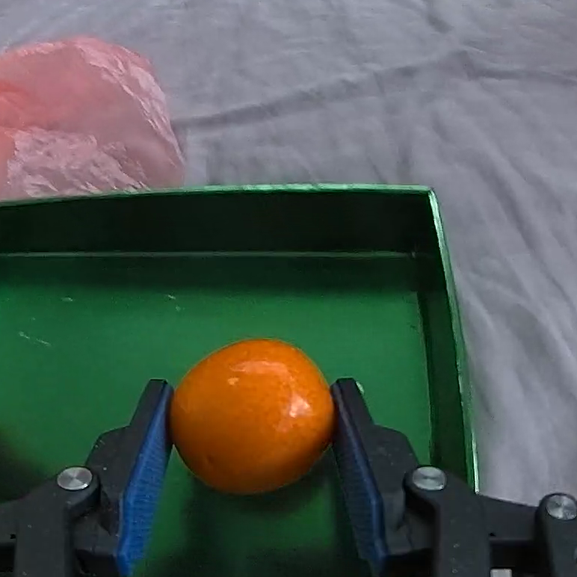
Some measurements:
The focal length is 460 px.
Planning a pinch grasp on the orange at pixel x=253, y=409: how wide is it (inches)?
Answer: 1.5 in wide.
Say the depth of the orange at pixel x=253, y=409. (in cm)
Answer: The camera is 9.9 cm from the orange at pixel x=253, y=409.
